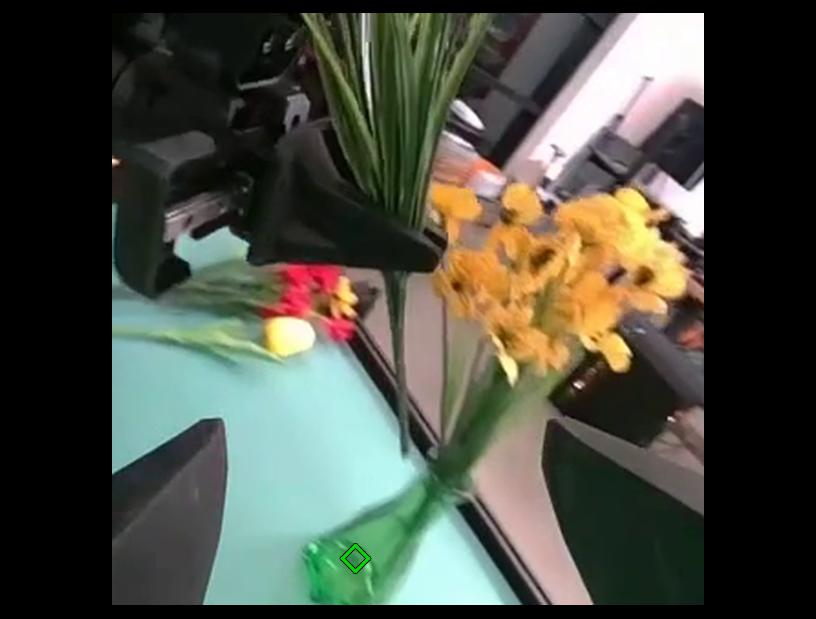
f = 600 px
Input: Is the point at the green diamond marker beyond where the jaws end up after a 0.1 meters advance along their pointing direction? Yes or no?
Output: yes
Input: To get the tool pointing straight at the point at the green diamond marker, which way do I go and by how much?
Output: left: 0.002 meters, down: 0.202 meters
